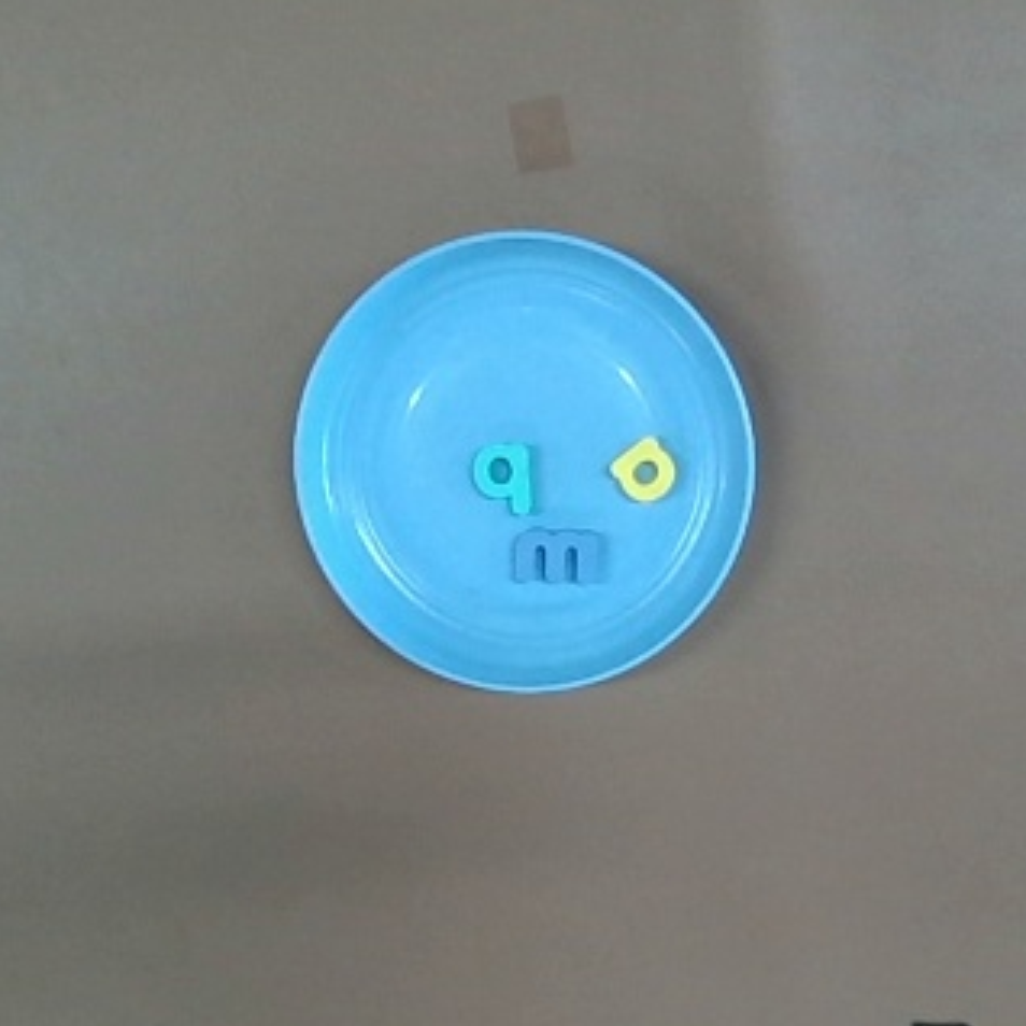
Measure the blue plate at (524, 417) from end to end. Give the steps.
Actual size ~ 19.8 cm
Opposite edges: (524, 233), (524, 692)
Size in the image = 692 - 233 = 459 px
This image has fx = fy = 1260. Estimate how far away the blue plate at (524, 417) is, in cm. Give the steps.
Depth = focal length * actual size / size in the image = 1260 * 19.8 / 459 = 54.4 cm
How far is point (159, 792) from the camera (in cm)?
58.9
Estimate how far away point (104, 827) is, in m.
0.593
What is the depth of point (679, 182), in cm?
54.0
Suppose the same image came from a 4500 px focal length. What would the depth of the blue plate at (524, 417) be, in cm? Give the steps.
Depth = focal length * actual size / size in the image = 4500 * 19.8 / 459 = 194.1 cm
